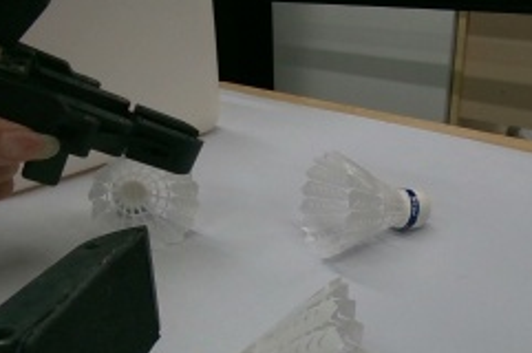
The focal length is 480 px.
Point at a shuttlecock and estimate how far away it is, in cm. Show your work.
Pixel: (354, 208)
Opposite edges: (347, 160), (373, 238)
Size in the image = sqrt((373 - 347)^2 + (238 - 160)^2) = 82 px
True size: about 4.8 cm
Distance from the camera = focal length * true size / size in the image = 480 * 4.8 / 82 = 28.1 cm
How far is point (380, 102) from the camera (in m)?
1.680
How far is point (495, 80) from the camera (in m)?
1.449
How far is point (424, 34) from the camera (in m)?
1.501
